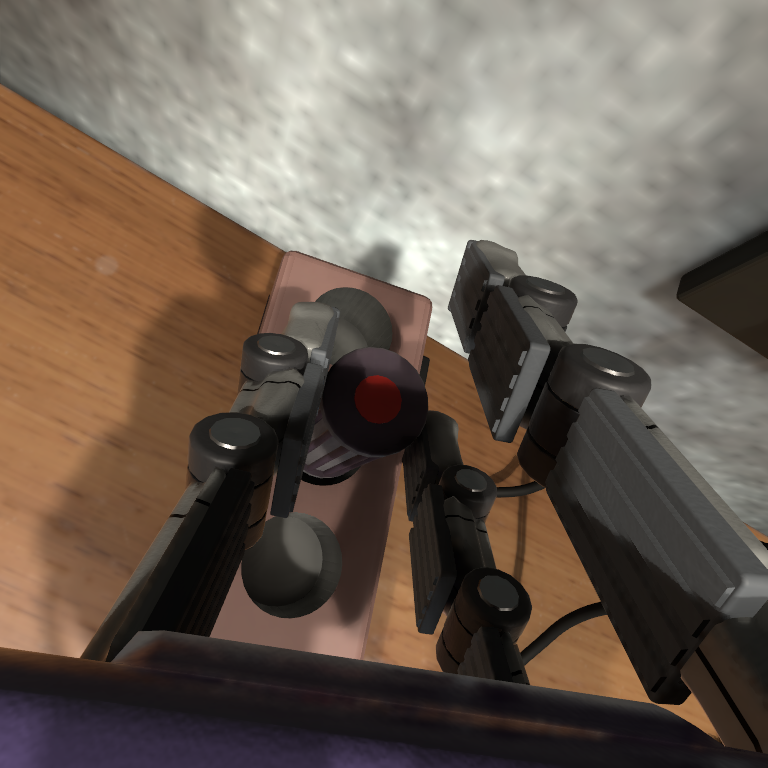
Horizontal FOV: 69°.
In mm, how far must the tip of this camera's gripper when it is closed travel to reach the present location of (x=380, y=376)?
14

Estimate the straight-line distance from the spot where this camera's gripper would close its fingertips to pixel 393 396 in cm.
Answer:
1.4

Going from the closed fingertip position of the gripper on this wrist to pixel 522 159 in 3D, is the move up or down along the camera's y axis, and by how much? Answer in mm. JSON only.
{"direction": "up", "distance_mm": 77}

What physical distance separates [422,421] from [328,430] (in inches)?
1.07

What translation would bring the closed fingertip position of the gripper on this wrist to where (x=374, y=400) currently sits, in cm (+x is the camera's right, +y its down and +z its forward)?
(-0.2, 0.5, 1.1)

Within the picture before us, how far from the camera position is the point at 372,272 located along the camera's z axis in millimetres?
298

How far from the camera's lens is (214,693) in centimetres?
3.0

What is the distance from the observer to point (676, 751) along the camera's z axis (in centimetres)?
3.4

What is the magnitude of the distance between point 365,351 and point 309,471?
6.8 centimetres

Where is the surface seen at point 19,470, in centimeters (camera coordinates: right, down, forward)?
(-15.1, 3.6, 23.2)

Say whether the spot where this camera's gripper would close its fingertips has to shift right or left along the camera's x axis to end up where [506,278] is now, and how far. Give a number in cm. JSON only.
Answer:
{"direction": "right", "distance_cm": 2.8}

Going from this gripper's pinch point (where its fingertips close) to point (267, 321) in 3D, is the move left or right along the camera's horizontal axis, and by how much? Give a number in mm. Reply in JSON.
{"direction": "left", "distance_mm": 47}

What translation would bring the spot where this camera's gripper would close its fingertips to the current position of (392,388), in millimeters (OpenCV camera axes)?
(3, 2, 14)

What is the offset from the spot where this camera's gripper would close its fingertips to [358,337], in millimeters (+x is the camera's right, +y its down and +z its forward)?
(-12, -22, 126)

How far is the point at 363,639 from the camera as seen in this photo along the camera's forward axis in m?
0.21

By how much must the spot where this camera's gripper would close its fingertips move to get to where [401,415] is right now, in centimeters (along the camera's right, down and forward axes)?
(0.5, 0.9, 1.3)

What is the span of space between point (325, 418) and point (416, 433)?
27 millimetres

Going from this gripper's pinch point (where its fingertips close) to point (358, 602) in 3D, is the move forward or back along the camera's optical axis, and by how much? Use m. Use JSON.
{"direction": "forward", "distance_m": 0.061}

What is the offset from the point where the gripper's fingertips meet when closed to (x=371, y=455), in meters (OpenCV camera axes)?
(-0.003, 0.020, 0.008)

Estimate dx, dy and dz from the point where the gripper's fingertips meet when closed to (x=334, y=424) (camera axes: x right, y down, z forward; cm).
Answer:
(-1.3, 1.1, 0.6)
